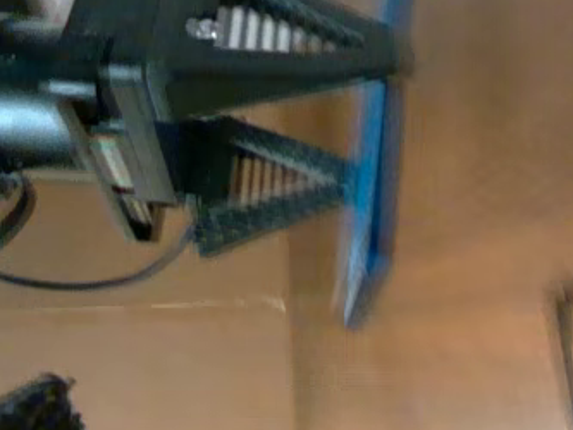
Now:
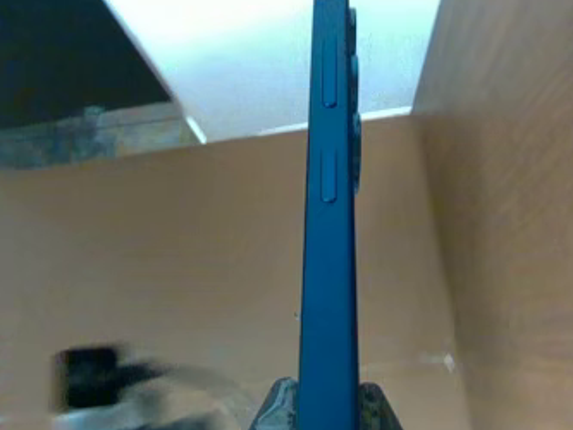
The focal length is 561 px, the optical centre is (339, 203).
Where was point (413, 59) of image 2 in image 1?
hidden
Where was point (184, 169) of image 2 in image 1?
hidden
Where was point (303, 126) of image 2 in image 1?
hidden
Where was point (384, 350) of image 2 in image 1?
[212, 289]
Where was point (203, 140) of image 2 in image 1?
hidden
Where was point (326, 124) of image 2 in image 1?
moved
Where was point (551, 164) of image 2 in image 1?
hidden
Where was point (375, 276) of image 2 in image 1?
hidden
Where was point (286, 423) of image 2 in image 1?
on the gripper
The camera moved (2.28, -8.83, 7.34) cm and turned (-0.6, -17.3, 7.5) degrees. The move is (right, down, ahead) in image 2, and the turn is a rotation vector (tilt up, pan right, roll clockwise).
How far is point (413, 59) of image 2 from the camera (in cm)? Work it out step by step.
Same point in image 1: hidden, so can't triangulate
Depth ~ 80.5 cm
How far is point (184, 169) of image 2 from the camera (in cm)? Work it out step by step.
Same point in image 1: hidden, so can't triangulate
Depth ~ 95.9 cm
